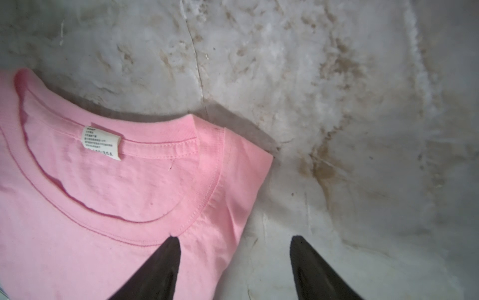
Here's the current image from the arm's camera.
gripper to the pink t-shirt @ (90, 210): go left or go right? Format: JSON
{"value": "left"}
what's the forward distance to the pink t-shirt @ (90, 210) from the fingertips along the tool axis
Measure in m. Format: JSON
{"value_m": 0.043}
